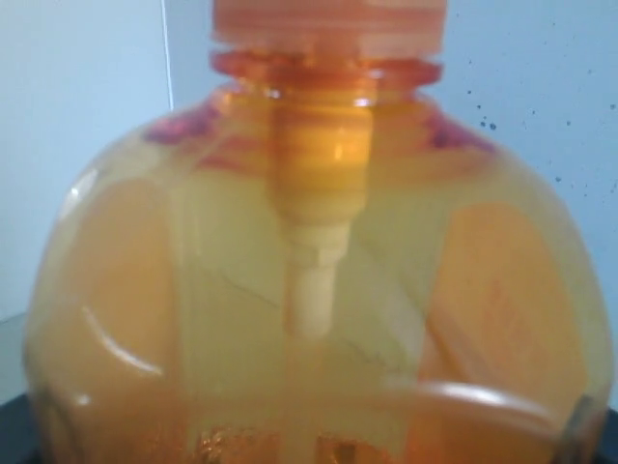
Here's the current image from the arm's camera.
(1) Which would the camera see as farther away: the spot at (168,94) or the spot at (468,64)? Answer in a sentence.
Solution: Measured from the camera, the farther of the spot at (168,94) and the spot at (468,64) is the spot at (168,94).
(2) Which has the larger distance to the camera, the spot at (43,113) or the spot at (448,69)? Answer in a sentence.
Solution: Seen from the camera, of the spot at (43,113) and the spot at (448,69) the further one is the spot at (43,113).
(3) What depth would a depth sensor at the camera report for the spot at (601,99) in inches? Tell me briefly.
Solution: The camera is separated from the spot at (601,99) by 14.2in.
(4) Is it the spot at (487,73) or the spot at (49,152) that's closer to the camera? Answer in a sentence.
Solution: Between the spot at (487,73) and the spot at (49,152), the lens is nearest to the spot at (487,73).
(5) Please determine how far apart the spot at (49,152) and the spot at (43,113) are. [inches] Answer in a sentence.
Solution: Between the spot at (49,152) and the spot at (43,113), the distance is 1.8in.
(6) Checking: how far is the spot at (168,94) from the spot at (601,99) in inches? Answer in a sentence.
Solution: Taking depth into account, the spot at (168,94) and the spot at (601,99) are 19.3in apart.
